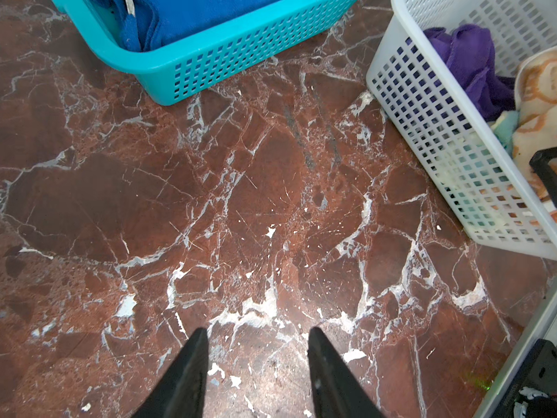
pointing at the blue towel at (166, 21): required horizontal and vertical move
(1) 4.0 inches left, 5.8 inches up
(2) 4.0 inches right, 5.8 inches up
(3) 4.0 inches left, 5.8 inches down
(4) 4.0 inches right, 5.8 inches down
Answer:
1
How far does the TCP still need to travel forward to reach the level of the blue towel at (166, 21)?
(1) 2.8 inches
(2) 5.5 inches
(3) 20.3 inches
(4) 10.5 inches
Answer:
4
